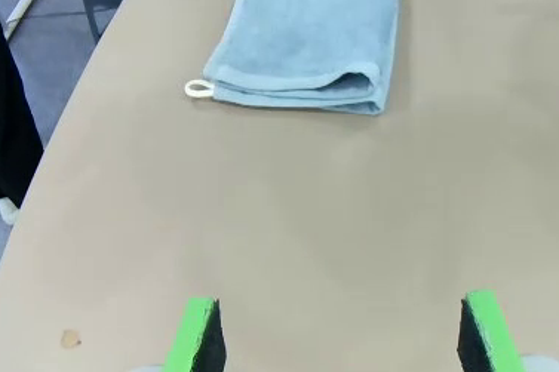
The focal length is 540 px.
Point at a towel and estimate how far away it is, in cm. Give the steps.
Position in the image: (307, 42)
Edge pixels: (223, 35), (394, 47)
Size in pixels = √((394 - 223)² + (47 - 35)²) = 171 px
Actual size ≈ 17.9 cm
Distance from the camera = focal length · actual size / size in pixels = 540 · 17.9 / 171 = 56.5 cm
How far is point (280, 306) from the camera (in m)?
0.403
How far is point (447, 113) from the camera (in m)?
0.491
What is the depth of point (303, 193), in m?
0.453
